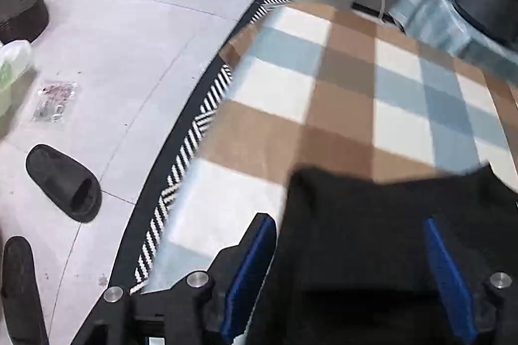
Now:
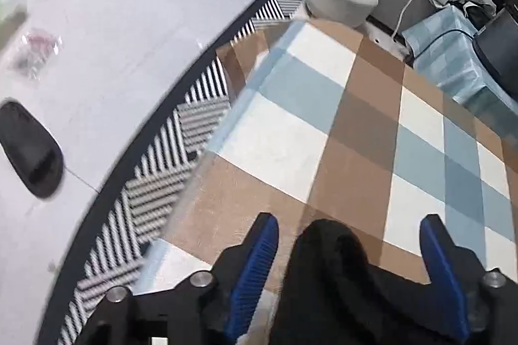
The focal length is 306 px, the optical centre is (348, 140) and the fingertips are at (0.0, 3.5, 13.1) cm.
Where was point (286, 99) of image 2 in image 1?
[276, 59]
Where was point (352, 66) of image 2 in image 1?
[328, 30]
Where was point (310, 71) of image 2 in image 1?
[292, 37]
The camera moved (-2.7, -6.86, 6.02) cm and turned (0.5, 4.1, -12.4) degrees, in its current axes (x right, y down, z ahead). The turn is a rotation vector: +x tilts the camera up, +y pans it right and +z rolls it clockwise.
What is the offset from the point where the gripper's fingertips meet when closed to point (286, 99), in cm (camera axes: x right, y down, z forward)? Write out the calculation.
Match in image 1: (276, 59)
Lens distortion: too large to triangulate
Depth ≈ 25.8 cm
Right of the camera ≈ -5.3 cm
Down from the camera ≈ -3.6 cm
From the fingertips = (right, down, depth) - fingertips = (-5.3, -3.6, 25.8) - (0.0, 3.5, 13.1) = (-5.3, -7.1, 12.7) cm
If I closed now, would that point be between the fingertips? no
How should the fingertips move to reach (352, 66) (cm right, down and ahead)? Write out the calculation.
Match in image 1: (328, 30)
Lens distortion: too large to triangulate
Depth ≈ 33.8 cm
Right of the camera ≈ 0.5 cm
Down from the camera ≈ -8.4 cm
From the fingertips = (right, down, depth) - fingertips = (0.5, -8.4, 33.8) - (0.0, 3.5, 13.1) = (0.5, -11.9, 20.7) cm
If I closed now, would that point be between the fingertips? no
